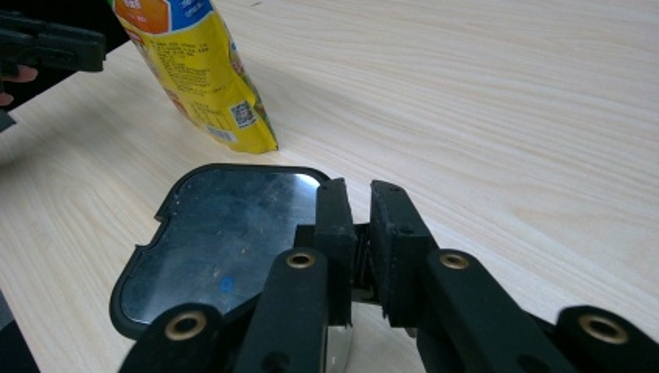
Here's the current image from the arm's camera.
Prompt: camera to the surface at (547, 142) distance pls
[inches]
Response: Approximately 9.1 inches.

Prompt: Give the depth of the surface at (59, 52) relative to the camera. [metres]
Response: About 0.272 metres from the camera.

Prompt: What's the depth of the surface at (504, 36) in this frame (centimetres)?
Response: I'd say 31.2 centimetres.

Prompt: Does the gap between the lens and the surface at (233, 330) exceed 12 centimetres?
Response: no

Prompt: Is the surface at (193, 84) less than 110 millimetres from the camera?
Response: no

